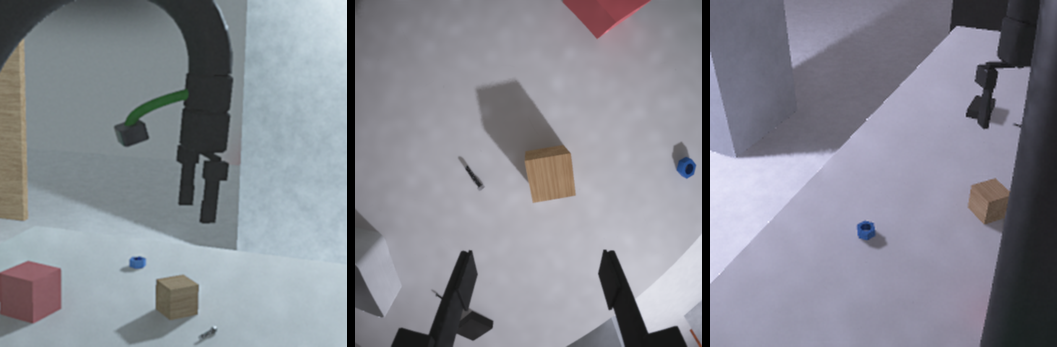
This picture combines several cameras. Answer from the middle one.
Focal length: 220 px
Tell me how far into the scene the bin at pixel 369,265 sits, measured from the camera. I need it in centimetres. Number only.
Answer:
24.8
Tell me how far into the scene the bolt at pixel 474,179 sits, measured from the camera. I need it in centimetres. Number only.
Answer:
25.9
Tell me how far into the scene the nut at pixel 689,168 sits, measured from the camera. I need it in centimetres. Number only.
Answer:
25.7
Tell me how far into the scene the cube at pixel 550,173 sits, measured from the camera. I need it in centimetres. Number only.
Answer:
21.7
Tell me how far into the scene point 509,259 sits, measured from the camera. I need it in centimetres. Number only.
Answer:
30.4
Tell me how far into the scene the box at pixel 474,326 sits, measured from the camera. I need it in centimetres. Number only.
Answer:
33.3
